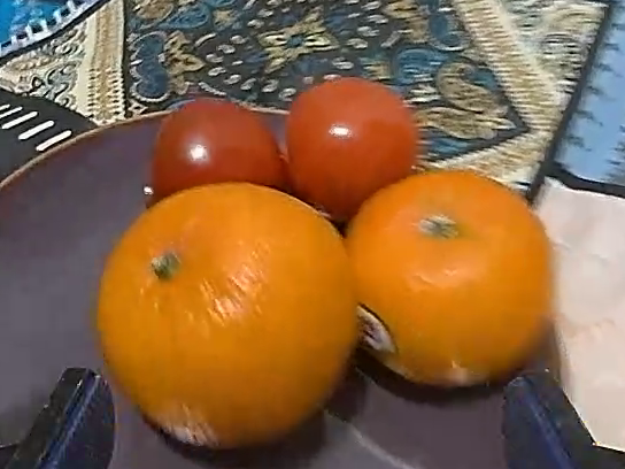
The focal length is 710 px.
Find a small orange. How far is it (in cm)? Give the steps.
Position in the image: (448, 254)
Edge pixels: (436, 170), (472, 383)
Span in pixels = √((472 - 436)² + (383 - 170)²) = 216 px
Real span ≈ 6.0 cm
Distance = focal length · real span / span in pixels = 710 · 6.0 / 216 = 19.7 cm
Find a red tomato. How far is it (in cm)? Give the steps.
Position in the image: (353, 136)
Edge pixels: (292, 181), (401, 98)
Span in pixels = √((401 - 292)² + (181 - 98)²) = 137 px
Real span ≈ 4.4 cm
Distance = focal length · real span / span in pixels = 710 · 4.4 / 137 = 22.8 cm
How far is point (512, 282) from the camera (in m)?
0.182
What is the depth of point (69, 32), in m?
0.325
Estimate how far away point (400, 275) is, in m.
0.185
